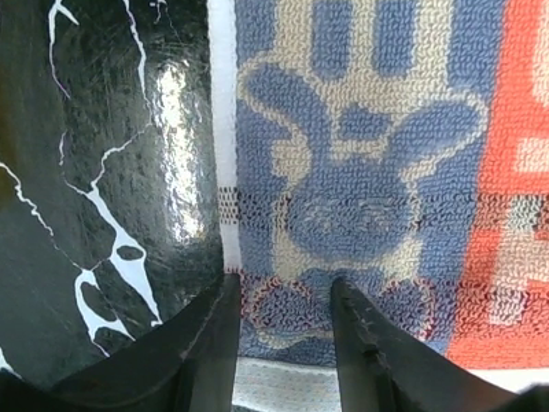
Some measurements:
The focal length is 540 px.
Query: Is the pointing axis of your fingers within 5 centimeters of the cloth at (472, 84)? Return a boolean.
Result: false
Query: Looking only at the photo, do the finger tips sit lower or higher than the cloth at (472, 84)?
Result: lower
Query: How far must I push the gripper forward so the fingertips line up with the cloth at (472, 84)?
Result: about 2.5 centimeters
